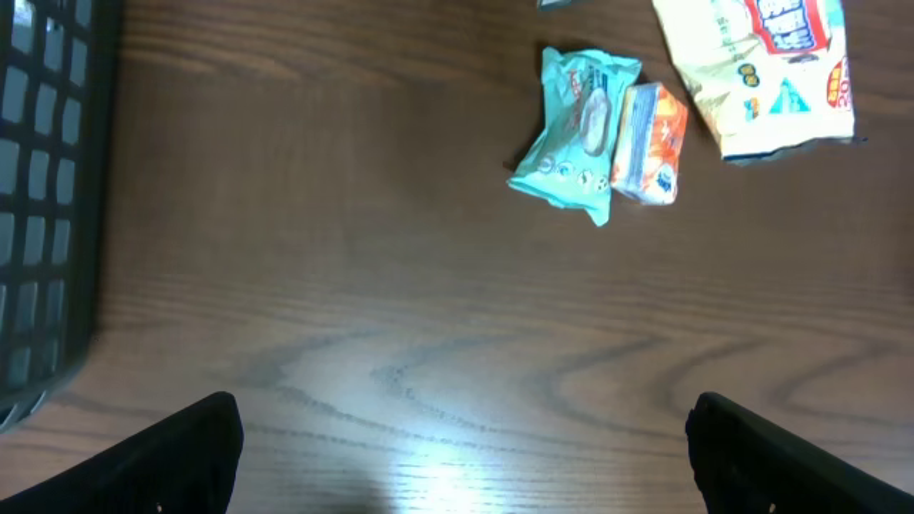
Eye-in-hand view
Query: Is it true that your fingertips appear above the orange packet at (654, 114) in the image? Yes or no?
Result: no
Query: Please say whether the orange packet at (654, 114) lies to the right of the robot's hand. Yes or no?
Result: yes
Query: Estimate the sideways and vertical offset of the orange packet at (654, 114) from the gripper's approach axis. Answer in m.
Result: 0.130m to the right and 0.022m up
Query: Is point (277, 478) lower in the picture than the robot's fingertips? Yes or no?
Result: yes
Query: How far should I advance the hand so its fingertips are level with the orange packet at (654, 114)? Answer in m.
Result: 0.248m
